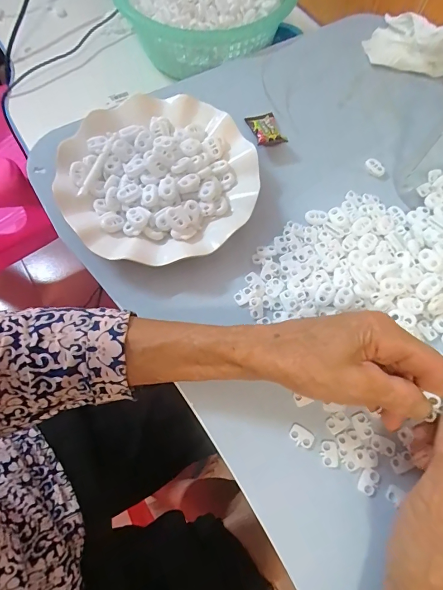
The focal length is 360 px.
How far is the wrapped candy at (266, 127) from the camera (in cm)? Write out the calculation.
Endpoints: (244, 118), (287, 141)
Actual size ≈ 5.1 cm
Apparent size = √((287 - 244)² + (141 - 118)²) = 49 px
Depth = focal length · actual size / apparent size = 360 · 5.1 / 49 = 37.5 cm
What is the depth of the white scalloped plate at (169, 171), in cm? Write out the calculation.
Endpoints: (53, 181), (260, 181)
Actual size ≈ 19.8 cm
Apparent size = 260 - 53 = 207 px
Depth = focal length · actual size / apparent size = 360 · 19.8 / 207 = 34.4 cm
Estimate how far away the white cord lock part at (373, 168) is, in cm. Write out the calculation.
Endpoints: (368, 158), (382, 176)
Actual size ≈ 2.3 cm
Apparent size = √((382 - 368)² + (176 - 158)²) = 23 px
Depth = focal length · actual size / apparent size = 360 · 2.3 / 23 = 36.0 cm
